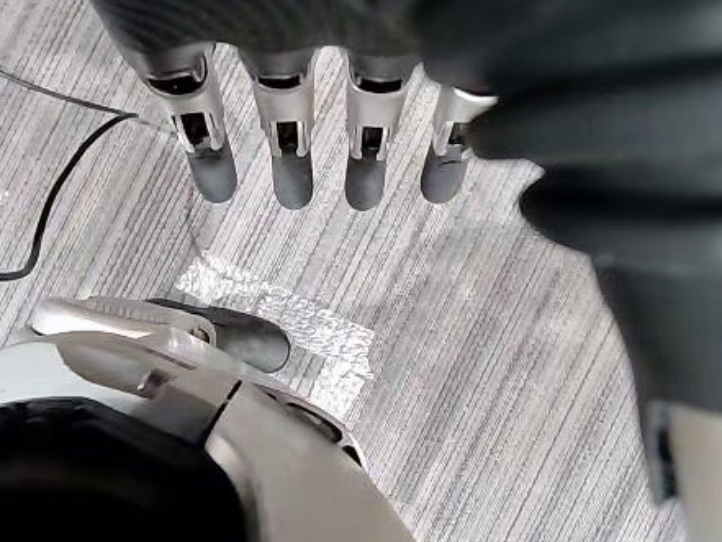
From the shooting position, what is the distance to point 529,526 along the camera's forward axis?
2.080 feet

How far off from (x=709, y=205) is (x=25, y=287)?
25.17 inches

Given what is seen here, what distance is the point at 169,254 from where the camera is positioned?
21.94 inches

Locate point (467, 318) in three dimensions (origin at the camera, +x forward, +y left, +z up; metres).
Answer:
(0.612, -0.129, -0.058)

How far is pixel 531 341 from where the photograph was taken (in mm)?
626

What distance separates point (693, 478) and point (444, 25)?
0.204ft

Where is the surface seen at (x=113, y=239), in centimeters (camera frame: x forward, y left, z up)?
(54.8, 28.1, 3.5)

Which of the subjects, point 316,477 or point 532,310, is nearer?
point 316,477

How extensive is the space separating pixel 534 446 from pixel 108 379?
597 mm

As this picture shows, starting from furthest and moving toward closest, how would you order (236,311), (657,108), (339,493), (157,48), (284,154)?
(236,311) > (284,154) > (339,493) > (157,48) > (657,108)

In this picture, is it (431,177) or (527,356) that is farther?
(527,356)

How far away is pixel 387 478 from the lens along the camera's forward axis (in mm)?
603

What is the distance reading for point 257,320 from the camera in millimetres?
571

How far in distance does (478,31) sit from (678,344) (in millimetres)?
42

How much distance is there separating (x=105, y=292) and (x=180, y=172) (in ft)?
0.53

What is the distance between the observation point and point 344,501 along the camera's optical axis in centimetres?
12.3

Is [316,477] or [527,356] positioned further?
[527,356]

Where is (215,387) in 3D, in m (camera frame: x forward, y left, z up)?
(0.145, 0.043, -0.035)

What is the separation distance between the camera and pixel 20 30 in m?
0.53

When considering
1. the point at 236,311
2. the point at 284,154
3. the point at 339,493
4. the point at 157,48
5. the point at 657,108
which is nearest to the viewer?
the point at 657,108

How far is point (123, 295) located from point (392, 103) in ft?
1.62

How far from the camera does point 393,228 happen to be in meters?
0.59

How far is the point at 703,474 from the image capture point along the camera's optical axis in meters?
0.06
